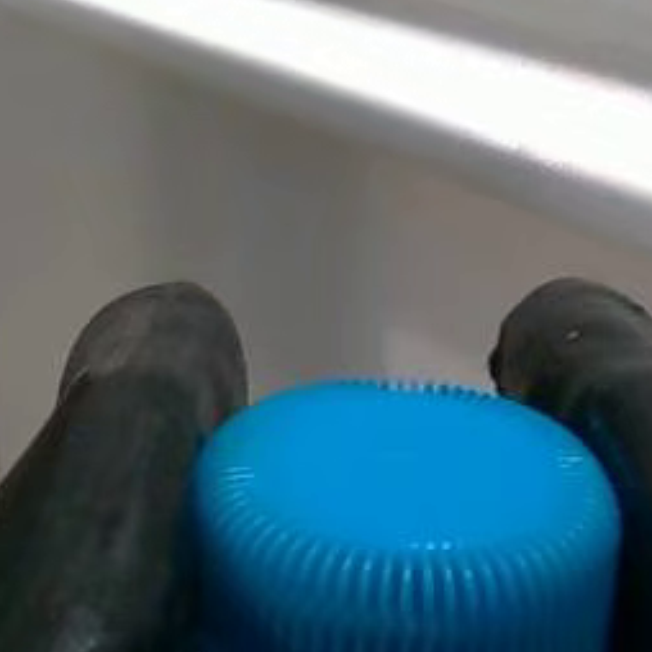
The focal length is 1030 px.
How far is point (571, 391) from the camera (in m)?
0.080
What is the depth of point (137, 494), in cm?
6.5
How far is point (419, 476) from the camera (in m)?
0.068
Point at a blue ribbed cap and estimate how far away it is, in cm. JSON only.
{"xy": [406, 540], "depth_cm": 6.2}
